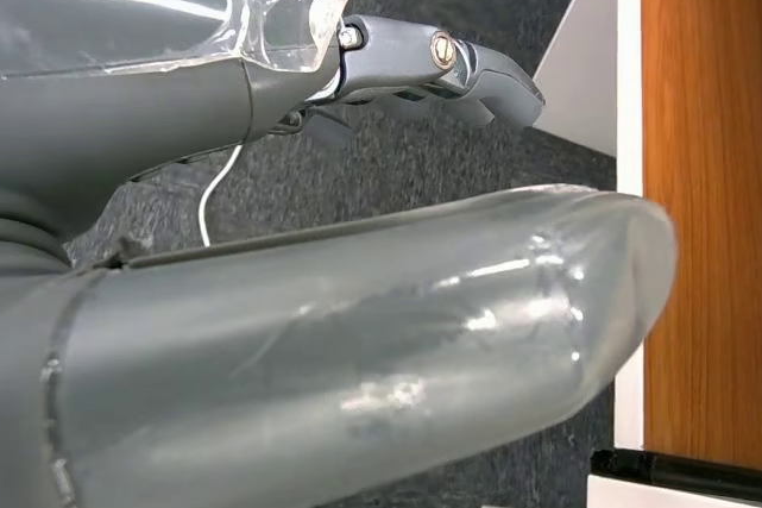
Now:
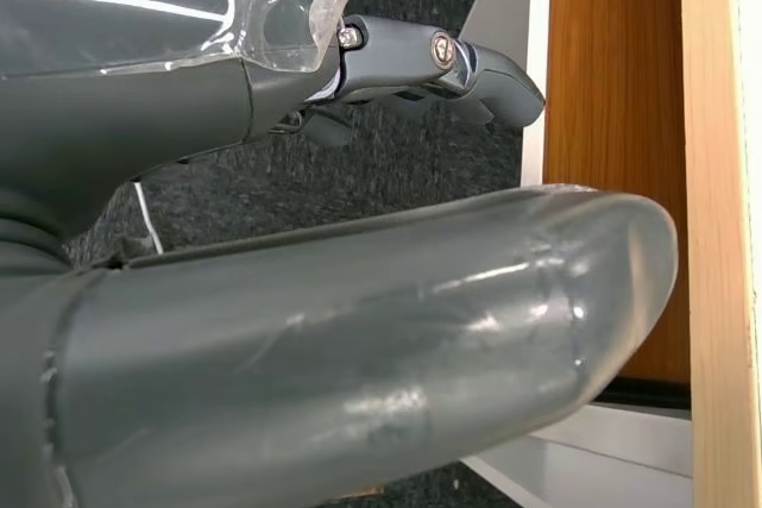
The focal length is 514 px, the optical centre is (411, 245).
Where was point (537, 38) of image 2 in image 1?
[629, 101]
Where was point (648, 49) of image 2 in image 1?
[743, 111]
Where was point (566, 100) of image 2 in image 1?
[663, 162]
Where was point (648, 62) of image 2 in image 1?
[744, 124]
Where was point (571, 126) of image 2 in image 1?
[669, 189]
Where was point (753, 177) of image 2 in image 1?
out of view
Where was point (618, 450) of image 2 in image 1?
out of view
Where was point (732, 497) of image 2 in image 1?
out of view
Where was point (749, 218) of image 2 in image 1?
out of view
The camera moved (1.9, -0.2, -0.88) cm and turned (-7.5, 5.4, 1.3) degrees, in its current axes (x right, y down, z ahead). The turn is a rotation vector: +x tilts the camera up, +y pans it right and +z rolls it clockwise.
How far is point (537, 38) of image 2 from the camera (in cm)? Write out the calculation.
In image 1: (629, 101)
Lens distortion: small
Corrected for the turn = (629, 101) rotated by (7.5, -5.4, -1.3) degrees = (578, 27)
Parallax in x = 578 - 537 = 41 px
Pixels from centre = 578 - 411 = 167 px
Depth = (focal length * move right - pixels from centre * move ahead) / parallax = (514 * 1.9 - 167 * (-0.88)) / 41 = (976.6 - (-146.96)) / 41 = 1123.56 / 41 = 27.4 cm
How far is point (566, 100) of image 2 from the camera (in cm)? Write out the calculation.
In image 1: (663, 162)
Lens distortion: small
Corrected for the turn = (663, 162) rotated by (7.5, -5.4, -1.3) degrees = (609, 91)
Parallax in x = 609 - 566 = 43 px
Pixels from centre = 609 - 411 = 198 px
Depth = (focal length * move right - pixels from centre * move ahead) / parallax = (514 * 1.9 - 198 * (-0.88)) / 43 = (976.6 - (-174.24)) / 43 = 1150.84 / 43 = 26.8 cm
